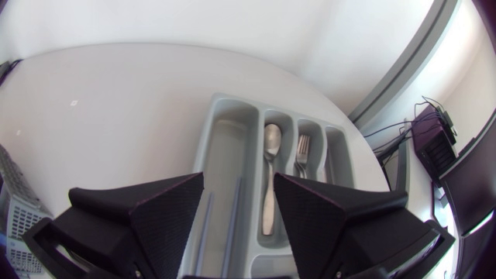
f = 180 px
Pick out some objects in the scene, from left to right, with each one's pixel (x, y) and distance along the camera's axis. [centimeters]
gray cutlery tray: [226, 239]; 21.9 cm
metal spoon: [272, 132]; 31.7 cm
metal fork: [301, 152]; 32.8 cm

